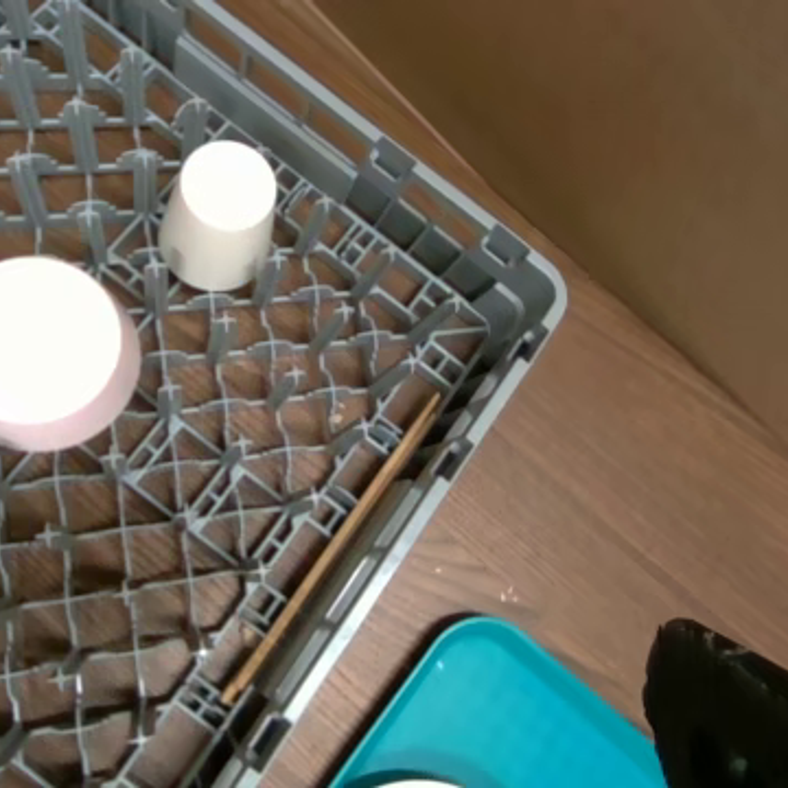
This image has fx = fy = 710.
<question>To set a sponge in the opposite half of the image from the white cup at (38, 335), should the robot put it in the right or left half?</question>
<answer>right</answer>
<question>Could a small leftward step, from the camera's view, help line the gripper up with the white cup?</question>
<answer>yes</answer>
